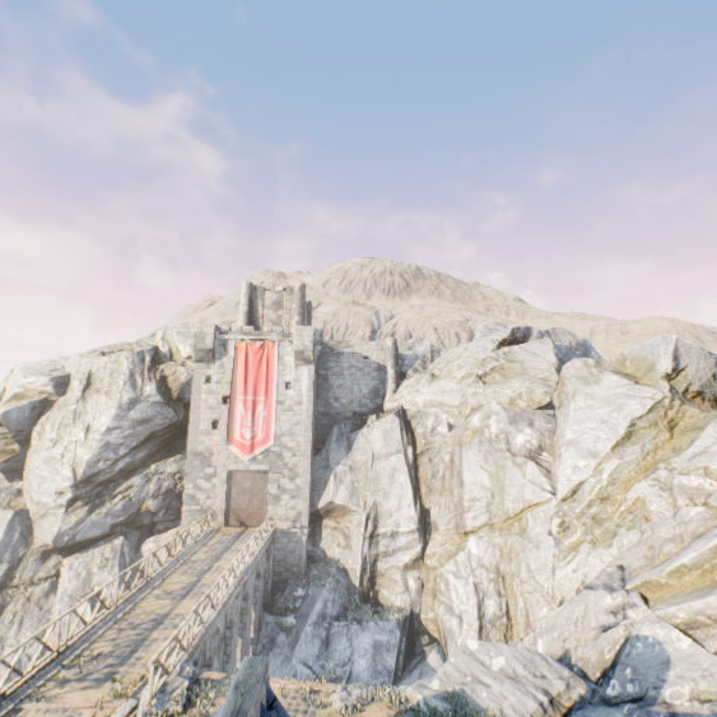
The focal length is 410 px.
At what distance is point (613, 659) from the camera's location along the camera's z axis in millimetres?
12393

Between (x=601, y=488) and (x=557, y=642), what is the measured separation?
728 centimetres

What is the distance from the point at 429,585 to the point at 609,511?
11.6m

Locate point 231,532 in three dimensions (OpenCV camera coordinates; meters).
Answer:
(-8.65, 11.89, 28.39)

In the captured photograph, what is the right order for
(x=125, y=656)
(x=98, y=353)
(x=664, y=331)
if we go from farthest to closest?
(x=664, y=331), (x=98, y=353), (x=125, y=656)

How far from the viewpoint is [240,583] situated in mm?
20409

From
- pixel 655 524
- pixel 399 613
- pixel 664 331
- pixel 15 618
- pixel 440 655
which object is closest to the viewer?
pixel 655 524

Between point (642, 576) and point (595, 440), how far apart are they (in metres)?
7.41

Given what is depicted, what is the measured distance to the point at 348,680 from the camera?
2243 cm

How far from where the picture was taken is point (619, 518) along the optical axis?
1776 cm

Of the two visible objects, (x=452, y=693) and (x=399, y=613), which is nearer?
(x=452, y=693)

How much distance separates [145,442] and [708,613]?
1291 inches

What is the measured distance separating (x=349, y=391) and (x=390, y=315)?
47.0m

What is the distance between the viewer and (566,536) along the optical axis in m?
18.9

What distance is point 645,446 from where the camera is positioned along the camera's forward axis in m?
19.2

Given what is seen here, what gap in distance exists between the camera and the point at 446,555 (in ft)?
79.6

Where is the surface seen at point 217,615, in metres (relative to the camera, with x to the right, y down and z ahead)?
(-5.71, 10.42, 16.97)

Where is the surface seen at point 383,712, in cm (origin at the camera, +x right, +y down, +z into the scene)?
(72, 984, 1155)

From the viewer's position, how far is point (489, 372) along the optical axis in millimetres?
30419

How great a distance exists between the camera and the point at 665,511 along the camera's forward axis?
667 inches

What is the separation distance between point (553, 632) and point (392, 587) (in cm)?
1241

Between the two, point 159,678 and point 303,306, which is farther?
point 303,306

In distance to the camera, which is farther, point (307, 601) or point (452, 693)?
point (307, 601)
